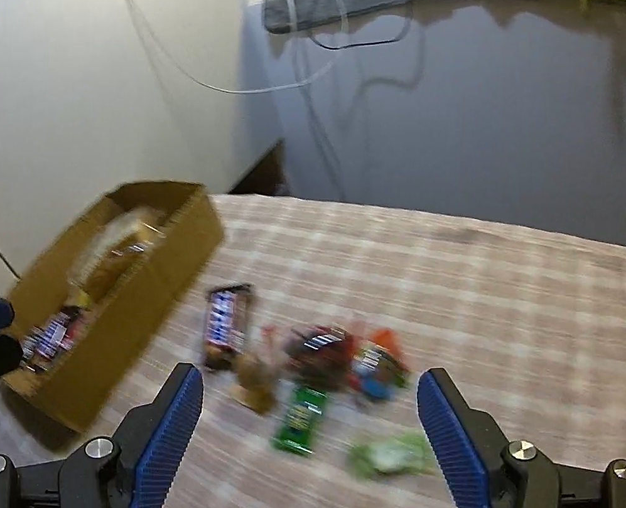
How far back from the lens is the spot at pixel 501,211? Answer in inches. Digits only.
28.7

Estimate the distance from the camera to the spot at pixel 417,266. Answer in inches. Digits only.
12.0

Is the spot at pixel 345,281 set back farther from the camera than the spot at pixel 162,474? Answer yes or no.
yes

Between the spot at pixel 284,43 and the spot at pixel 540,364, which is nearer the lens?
spot at pixel 540,364

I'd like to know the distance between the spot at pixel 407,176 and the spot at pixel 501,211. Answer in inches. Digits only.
8.3

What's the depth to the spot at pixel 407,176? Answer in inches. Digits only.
30.9

